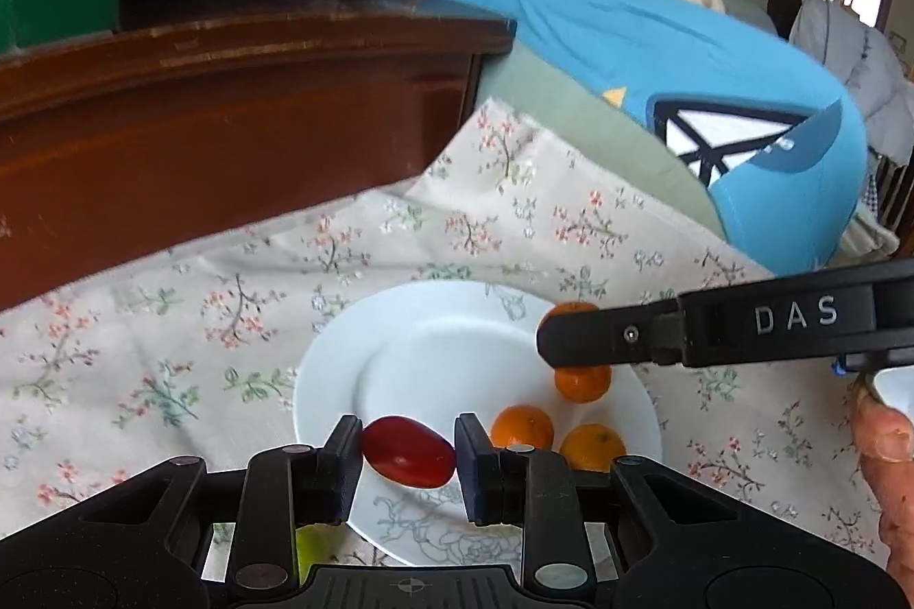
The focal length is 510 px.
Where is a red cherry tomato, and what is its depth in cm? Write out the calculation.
Location: (402, 450)
Edges: (393, 481), (421, 424)
Size in pixels = sqrt((421 - 393)**2 + (481 - 424)**2) = 64 px
True size ~ 1.9 cm
Depth = focal length * true size / size in pixels = 510 * 1.9 / 64 = 15.1 cm
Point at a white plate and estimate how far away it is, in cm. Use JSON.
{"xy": [424, 351], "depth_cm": 30.7}
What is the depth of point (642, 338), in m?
0.139
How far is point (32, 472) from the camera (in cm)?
20.0
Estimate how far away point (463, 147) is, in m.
0.403
